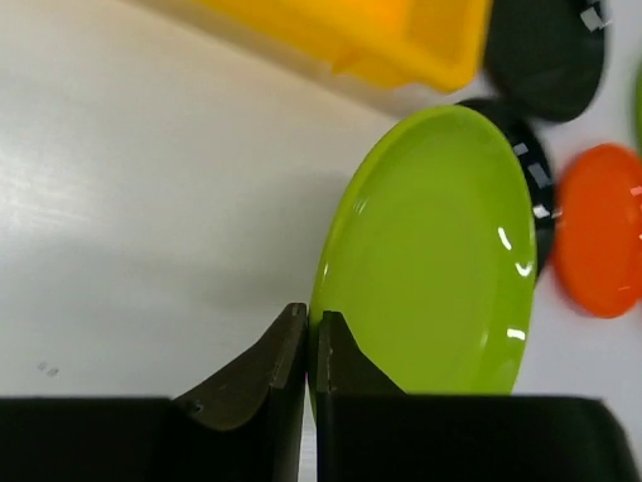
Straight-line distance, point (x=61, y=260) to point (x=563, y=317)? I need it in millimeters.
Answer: 377 millimeters.
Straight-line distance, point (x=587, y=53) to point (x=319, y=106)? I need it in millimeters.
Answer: 261 millimeters.
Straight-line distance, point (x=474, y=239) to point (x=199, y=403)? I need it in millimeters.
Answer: 164 millimeters.
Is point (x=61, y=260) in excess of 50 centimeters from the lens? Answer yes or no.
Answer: No.
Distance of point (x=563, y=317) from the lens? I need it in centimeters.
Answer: 41.1 centimeters.
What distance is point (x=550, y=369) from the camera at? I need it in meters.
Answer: 0.404 meters.
